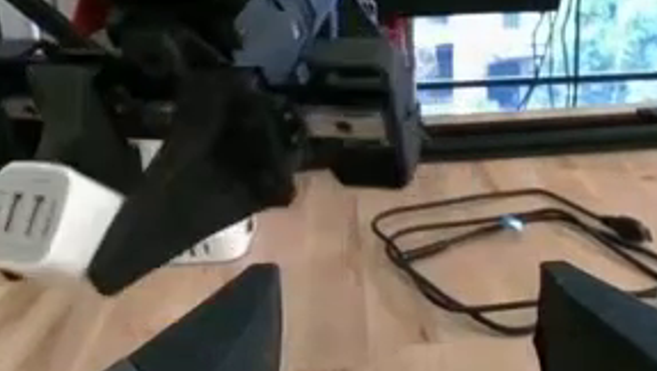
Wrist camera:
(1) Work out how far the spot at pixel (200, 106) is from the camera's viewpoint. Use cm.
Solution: 24.8 centimeters
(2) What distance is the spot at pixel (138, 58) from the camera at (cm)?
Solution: 27.6 centimeters
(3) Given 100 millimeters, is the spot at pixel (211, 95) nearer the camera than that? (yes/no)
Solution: no
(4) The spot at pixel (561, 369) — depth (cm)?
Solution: 9.5 centimeters
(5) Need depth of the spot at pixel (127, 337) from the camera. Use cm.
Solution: 47.4 centimeters
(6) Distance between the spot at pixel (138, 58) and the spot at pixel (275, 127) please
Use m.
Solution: 0.063 meters
